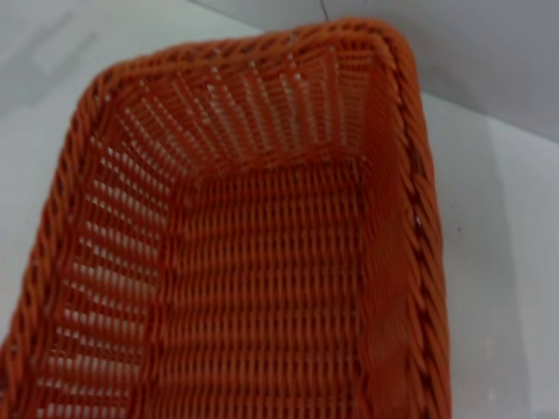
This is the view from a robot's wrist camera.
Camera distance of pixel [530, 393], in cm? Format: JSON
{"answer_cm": 25.1}
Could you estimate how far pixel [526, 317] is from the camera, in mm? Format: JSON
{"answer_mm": 266}
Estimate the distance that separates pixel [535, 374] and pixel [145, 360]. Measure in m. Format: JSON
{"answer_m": 0.214}
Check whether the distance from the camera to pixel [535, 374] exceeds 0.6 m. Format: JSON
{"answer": false}
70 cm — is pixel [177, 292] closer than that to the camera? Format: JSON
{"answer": true}
